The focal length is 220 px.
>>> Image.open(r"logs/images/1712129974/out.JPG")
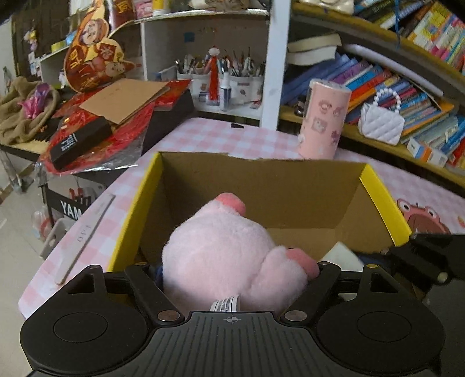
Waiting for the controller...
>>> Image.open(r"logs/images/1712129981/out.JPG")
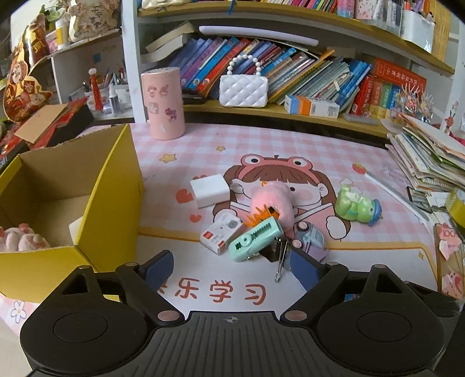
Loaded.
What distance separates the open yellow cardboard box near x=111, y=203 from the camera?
19.4 cm.
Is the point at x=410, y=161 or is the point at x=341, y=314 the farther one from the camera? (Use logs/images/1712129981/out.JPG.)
The point at x=410, y=161.
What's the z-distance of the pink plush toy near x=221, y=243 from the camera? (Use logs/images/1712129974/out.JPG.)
9.6 cm.
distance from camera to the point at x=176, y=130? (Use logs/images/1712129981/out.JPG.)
47.7 cm.
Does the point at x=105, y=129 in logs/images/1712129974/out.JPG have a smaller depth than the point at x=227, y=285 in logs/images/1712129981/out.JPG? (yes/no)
No.
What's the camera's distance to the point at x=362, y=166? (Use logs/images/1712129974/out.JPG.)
22.1 cm.
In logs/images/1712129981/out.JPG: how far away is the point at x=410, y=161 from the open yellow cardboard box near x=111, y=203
57.9 cm.
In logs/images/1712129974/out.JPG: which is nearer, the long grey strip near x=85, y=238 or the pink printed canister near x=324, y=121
The long grey strip.
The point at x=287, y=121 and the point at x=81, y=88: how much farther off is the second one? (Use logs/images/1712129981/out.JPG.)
9.7 cm.
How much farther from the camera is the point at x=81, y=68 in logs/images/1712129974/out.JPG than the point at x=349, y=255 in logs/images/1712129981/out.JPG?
22.1 cm.
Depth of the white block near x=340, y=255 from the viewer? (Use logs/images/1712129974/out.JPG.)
15.7 cm.
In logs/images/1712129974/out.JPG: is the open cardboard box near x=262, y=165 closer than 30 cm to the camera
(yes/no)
Yes.
